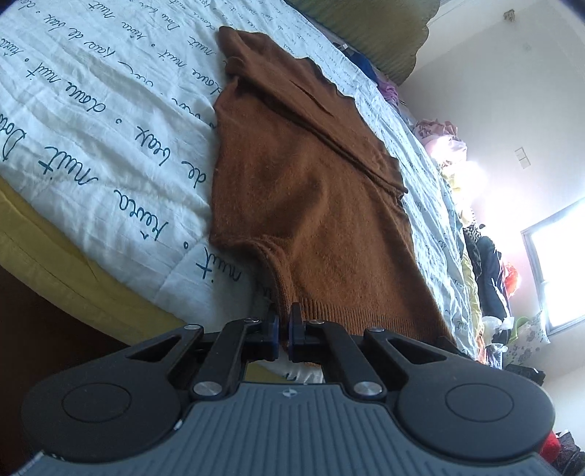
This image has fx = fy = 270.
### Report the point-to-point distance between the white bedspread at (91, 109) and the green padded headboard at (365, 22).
About 174.1 centimeters

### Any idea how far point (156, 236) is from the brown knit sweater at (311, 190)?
About 17.6 centimeters

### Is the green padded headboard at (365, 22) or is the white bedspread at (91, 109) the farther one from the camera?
The green padded headboard

